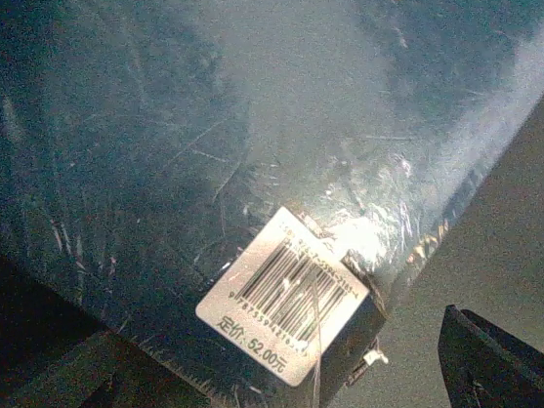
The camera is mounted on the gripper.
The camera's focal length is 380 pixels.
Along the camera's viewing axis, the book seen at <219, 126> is 0.083 meters out.
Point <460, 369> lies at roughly 0.083 meters from the camera.
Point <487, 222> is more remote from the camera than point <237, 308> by 0.067 meters.
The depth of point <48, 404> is 0.062 meters.
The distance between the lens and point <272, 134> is 0.085 meters.
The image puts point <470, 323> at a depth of 0.079 meters.
